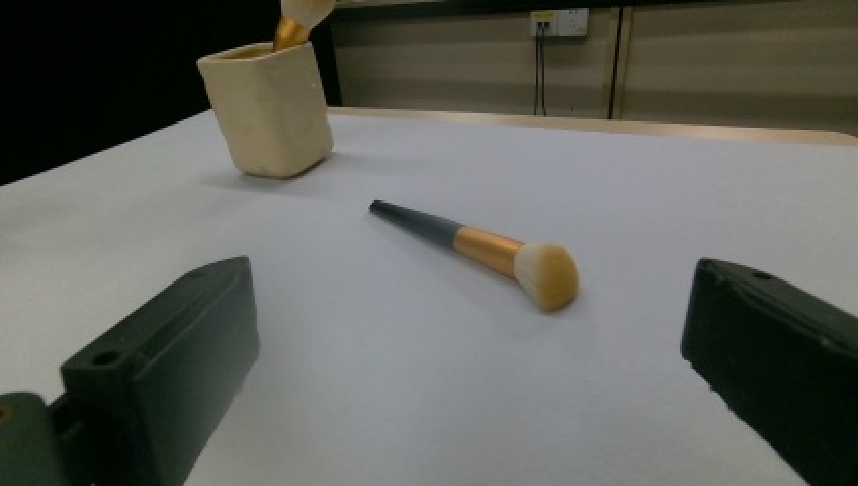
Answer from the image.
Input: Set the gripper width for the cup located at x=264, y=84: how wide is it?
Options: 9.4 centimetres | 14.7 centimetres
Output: 9.4 centimetres
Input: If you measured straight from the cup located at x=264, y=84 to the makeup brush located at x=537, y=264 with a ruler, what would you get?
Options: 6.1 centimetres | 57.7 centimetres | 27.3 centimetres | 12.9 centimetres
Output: 27.3 centimetres
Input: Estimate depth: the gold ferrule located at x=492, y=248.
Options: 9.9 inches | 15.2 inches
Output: 9.9 inches
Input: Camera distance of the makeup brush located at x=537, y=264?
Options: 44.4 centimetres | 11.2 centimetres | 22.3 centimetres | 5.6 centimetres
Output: 22.3 centimetres
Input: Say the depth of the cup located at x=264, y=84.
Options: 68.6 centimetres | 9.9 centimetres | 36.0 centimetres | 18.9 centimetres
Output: 36.0 centimetres
